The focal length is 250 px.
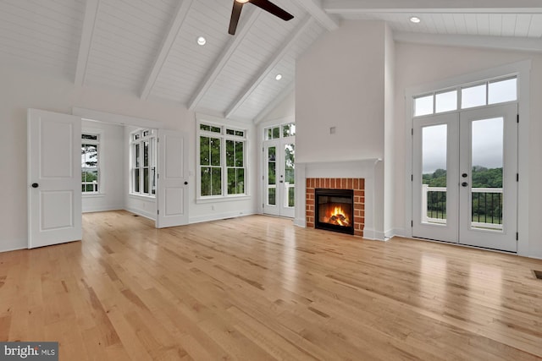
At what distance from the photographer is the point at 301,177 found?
17.9 feet

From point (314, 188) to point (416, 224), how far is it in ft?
6.35

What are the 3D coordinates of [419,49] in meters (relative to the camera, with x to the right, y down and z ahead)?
(2.57, -2.27, 4.35)

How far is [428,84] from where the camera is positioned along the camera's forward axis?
4246mm

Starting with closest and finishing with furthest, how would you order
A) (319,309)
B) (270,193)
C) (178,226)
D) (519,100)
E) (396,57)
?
(319,309) → (519,100) → (396,57) → (178,226) → (270,193)

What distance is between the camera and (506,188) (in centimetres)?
355

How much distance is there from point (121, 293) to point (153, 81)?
4.01m

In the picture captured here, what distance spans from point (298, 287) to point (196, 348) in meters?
1.14

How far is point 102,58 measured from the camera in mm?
4242

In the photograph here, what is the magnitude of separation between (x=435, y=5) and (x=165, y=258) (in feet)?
15.9

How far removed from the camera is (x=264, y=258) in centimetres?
336

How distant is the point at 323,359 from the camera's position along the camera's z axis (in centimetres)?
149

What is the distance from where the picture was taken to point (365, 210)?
4496 mm

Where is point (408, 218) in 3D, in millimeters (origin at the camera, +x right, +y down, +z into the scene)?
(2455, 680, 4480)

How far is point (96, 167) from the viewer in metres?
8.30

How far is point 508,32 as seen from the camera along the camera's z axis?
3369 millimetres

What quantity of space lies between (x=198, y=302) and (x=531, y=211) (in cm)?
436

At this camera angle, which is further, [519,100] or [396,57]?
[396,57]

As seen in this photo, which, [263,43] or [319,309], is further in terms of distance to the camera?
[263,43]

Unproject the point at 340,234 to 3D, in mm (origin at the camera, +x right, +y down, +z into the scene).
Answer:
(1316, 1021, 4730)

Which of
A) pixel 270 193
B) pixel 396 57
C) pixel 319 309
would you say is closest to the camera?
pixel 319 309

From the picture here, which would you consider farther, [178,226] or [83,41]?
[178,226]

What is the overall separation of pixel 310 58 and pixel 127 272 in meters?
4.98
